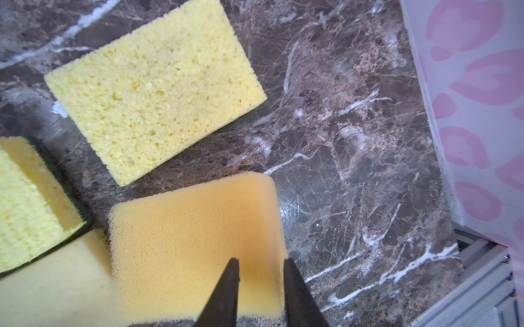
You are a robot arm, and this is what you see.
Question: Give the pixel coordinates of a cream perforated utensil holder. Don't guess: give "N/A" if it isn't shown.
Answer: N/A

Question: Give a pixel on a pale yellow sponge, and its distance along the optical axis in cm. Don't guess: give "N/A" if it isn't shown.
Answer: (153, 90), 12.7cm

